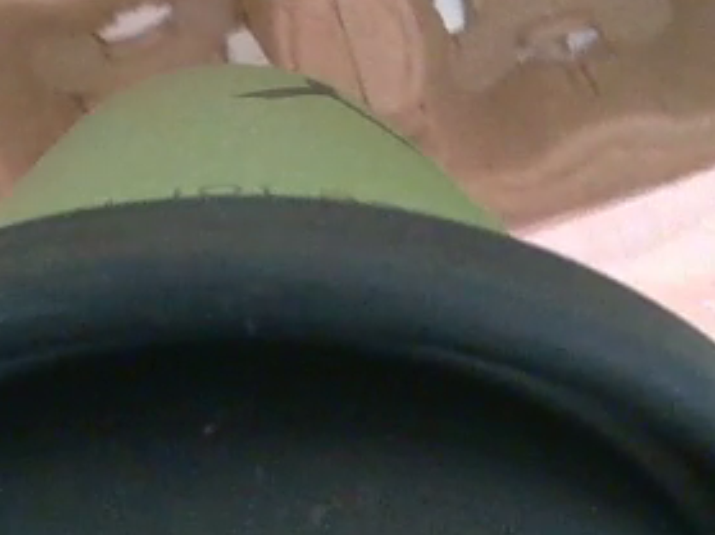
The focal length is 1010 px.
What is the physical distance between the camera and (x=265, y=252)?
5.2cm

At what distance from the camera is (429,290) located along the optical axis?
53mm

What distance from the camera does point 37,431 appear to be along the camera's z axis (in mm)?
52

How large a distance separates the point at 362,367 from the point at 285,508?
1.1cm

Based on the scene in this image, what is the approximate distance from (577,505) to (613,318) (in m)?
0.010

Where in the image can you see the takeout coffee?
(224, 149)

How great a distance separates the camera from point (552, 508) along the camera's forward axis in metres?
0.053

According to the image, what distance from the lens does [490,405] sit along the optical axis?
0.188ft

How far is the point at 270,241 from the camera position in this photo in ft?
0.171

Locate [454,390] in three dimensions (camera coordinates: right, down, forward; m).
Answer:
(0.005, 0.007, 0.057)

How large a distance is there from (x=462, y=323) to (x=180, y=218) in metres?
0.016

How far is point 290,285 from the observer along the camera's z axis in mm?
51

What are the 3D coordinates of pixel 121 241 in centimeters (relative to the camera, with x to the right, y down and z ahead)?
(-1.2, -0.1, 5.1)

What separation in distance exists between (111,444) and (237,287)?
0.010 m

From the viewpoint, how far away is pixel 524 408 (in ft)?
0.193
